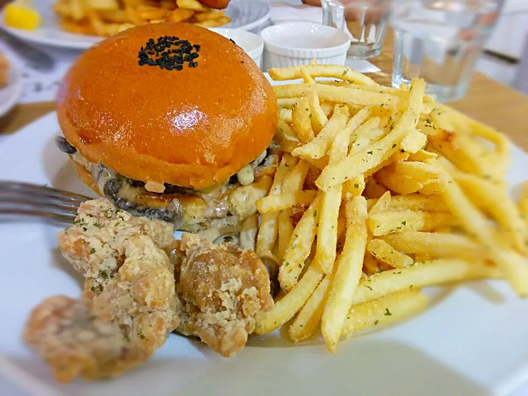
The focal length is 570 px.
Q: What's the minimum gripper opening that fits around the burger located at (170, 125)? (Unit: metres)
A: 0.112 metres
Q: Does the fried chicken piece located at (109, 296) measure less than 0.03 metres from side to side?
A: no
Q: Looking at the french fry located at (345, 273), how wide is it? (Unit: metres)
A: 0.011 metres
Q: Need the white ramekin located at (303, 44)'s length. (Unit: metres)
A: 0.063 metres
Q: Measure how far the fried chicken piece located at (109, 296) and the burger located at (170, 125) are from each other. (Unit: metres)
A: 0.094 metres
